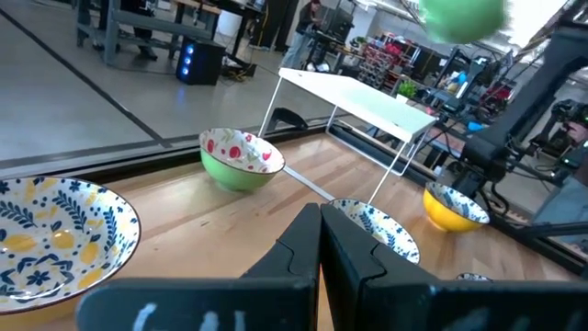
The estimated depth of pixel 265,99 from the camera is 3988 mm.
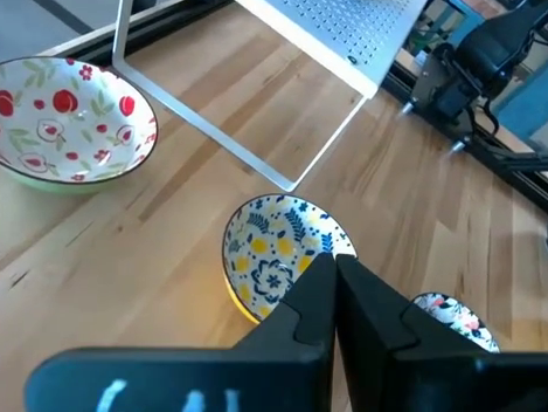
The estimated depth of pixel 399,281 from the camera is 401 mm.
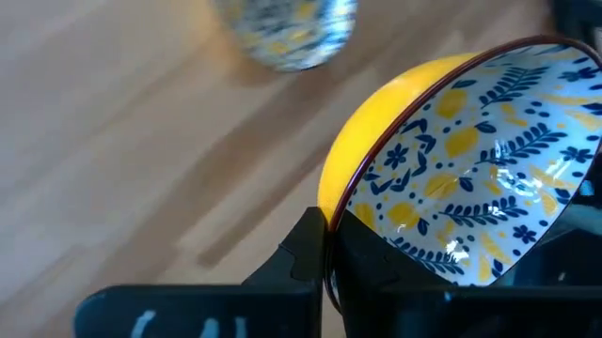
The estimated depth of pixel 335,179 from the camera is 98 mm.
